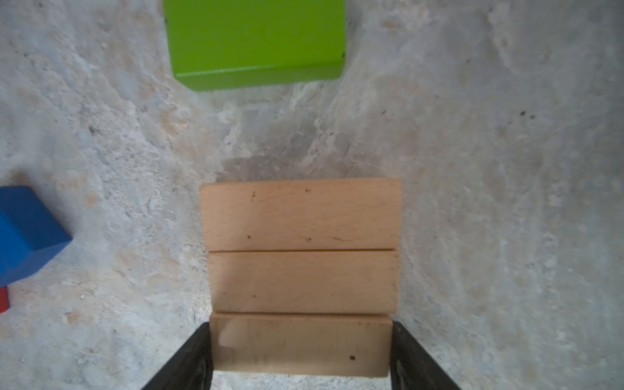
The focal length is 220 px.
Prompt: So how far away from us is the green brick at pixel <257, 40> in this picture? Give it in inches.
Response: Depth: 2.9 inches.

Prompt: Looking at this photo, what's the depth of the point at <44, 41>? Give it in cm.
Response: Approximately 9.0 centimetres.

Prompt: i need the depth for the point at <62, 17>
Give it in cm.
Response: Close to 8.9 centimetres.

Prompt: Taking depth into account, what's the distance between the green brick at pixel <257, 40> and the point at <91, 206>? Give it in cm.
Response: About 10.0 centimetres apart.

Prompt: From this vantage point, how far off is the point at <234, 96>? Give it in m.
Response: Roughly 0.090 metres from the viewpoint.

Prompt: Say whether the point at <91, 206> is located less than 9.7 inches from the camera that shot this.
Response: Yes

